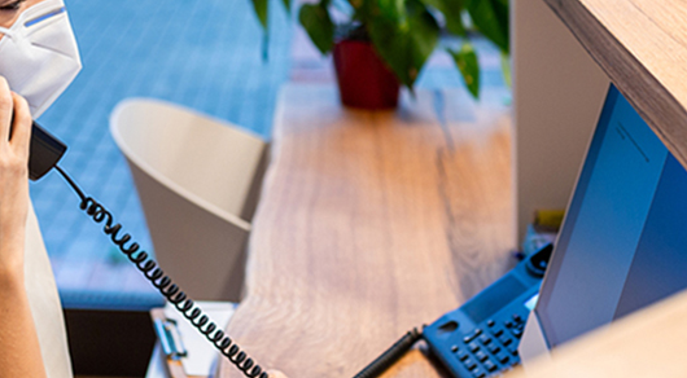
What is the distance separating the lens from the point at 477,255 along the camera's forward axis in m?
1.87

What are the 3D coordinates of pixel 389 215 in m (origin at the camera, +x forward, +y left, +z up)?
(2.07, -0.09, -0.05)

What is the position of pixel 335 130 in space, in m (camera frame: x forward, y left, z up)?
(2.53, 0.02, 0.14)

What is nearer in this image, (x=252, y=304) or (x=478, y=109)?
(x=252, y=304)

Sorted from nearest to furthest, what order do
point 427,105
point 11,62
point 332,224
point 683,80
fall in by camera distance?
point 683,80, point 11,62, point 332,224, point 427,105

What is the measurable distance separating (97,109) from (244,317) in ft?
5.43

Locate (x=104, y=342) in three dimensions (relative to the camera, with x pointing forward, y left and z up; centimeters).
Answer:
(299, 68, -44)

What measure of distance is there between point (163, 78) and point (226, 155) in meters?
0.69

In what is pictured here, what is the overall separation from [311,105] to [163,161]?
44 cm

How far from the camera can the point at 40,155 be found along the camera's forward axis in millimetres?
1246

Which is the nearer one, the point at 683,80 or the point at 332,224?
the point at 683,80

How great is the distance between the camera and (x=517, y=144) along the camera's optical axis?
1.70 m

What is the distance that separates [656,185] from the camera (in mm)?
1048

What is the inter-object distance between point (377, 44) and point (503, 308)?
1164mm

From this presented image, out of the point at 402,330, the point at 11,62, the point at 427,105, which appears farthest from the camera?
the point at 427,105

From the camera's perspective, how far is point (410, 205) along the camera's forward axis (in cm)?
212

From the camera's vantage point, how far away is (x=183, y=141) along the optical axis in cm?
252

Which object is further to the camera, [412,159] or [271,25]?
[271,25]

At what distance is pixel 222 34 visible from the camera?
3180 mm

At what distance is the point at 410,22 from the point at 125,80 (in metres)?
1.03

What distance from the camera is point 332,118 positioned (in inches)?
103

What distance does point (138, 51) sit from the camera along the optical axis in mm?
3143

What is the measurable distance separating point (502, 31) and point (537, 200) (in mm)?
861
